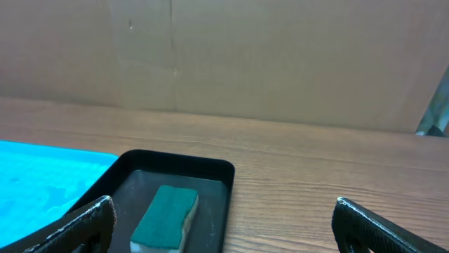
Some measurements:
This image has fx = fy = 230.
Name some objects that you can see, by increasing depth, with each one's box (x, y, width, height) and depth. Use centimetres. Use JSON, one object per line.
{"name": "green sponge", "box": [130, 186, 69, 67], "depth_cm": 26.2}
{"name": "blue tray", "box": [0, 141, 117, 107], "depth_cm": 35.2}
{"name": "black tray", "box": [67, 150, 167, 103], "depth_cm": 37.4}

